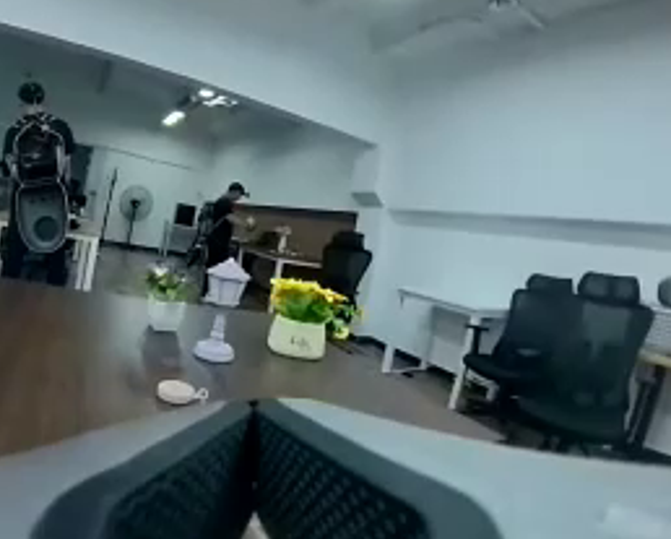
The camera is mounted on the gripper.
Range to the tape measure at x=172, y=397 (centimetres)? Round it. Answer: 49 centimetres
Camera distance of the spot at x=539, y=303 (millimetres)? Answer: 2709 millimetres
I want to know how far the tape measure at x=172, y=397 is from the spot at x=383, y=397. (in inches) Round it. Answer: 15 inches
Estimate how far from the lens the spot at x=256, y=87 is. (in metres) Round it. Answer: 3.01 metres
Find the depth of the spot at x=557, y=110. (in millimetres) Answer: 2684 millimetres
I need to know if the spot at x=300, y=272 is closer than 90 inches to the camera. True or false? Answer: False
